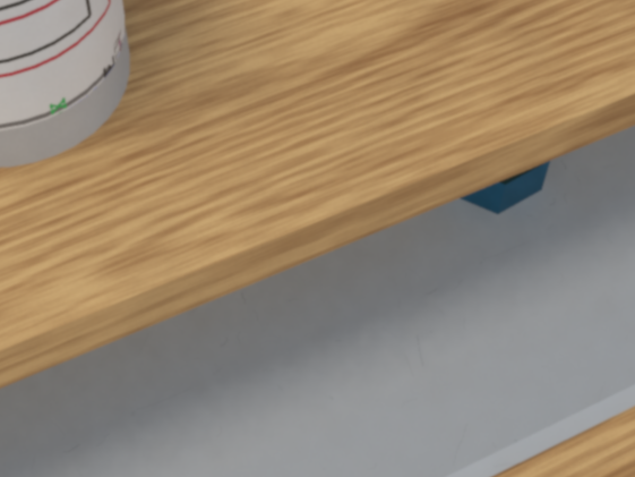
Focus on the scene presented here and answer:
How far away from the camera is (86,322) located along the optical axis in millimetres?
312

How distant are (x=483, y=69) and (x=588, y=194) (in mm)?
92

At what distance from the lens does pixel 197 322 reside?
0.399 meters

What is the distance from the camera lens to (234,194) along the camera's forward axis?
1.083ft

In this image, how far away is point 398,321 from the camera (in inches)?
15.78

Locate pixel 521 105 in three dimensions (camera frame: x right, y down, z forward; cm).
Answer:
(5.5, -3.6, 34.8)

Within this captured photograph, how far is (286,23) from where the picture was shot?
0.362 meters

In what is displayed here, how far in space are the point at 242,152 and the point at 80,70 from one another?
0.046 m

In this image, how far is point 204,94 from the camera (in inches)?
13.68

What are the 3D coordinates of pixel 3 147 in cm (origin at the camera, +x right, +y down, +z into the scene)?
(-7.8, -2.2, 32.6)

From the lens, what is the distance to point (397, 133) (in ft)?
1.123

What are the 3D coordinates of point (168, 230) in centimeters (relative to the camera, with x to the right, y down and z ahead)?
(-3.7, -0.2, 32.4)

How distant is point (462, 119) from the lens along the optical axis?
0.345m

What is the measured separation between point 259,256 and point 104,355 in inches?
3.44

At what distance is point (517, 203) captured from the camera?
426 millimetres

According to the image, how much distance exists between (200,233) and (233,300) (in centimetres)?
8.3

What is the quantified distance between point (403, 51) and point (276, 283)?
0.090 meters
